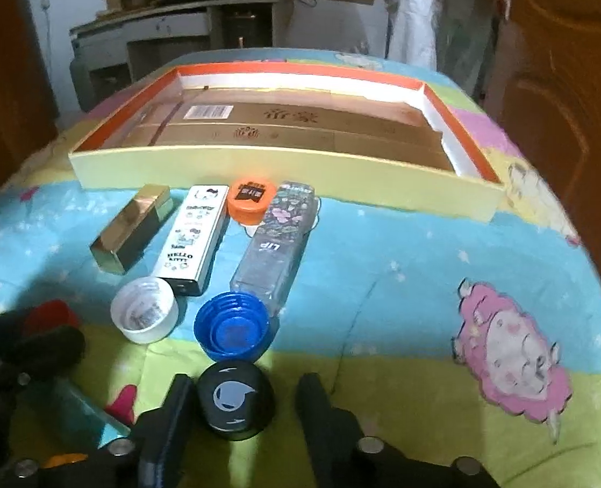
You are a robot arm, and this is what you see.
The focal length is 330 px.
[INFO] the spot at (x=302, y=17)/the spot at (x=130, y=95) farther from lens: the spot at (x=302, y=17)
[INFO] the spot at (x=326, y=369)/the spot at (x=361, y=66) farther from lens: the spot at (x=361, y=66)
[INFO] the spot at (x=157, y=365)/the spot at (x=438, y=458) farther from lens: the spot at (x=157, y=365)
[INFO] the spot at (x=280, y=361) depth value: 12.8 centimeters
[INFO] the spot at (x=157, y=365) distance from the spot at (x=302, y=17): 213.5 centimeters
